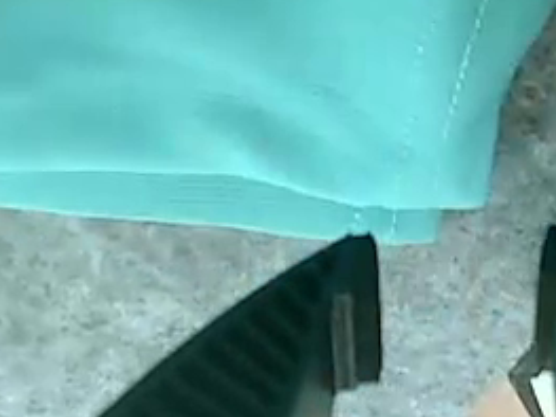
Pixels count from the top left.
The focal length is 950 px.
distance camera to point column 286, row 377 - 108 millimeters.
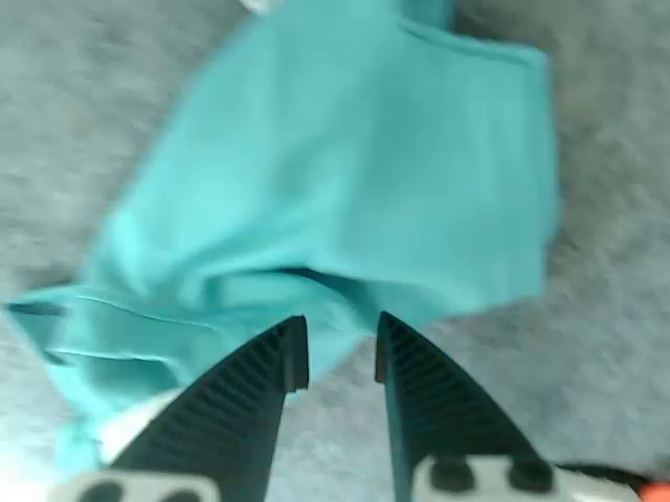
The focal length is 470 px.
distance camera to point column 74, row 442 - 242 millimeters.
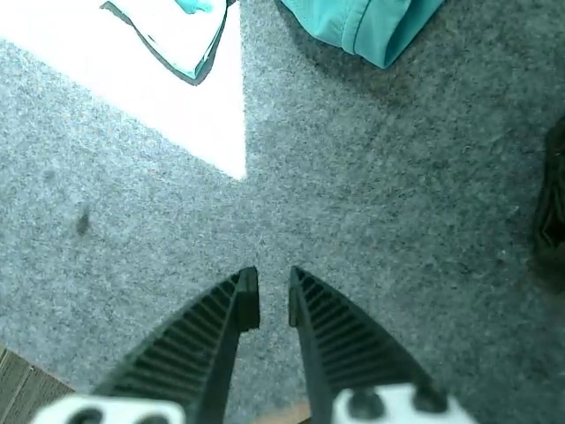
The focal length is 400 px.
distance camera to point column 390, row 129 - 241 millimeters.
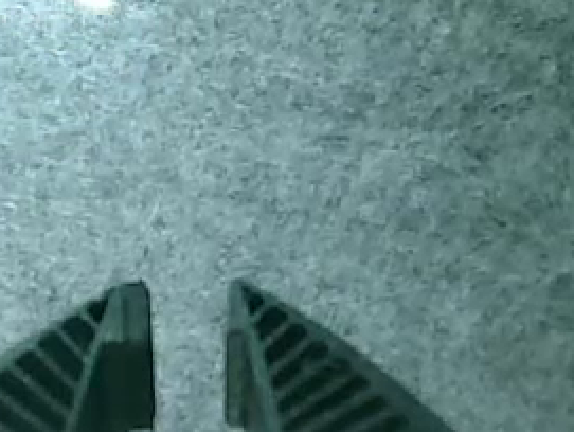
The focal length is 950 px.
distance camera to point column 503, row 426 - 253 millimeters.
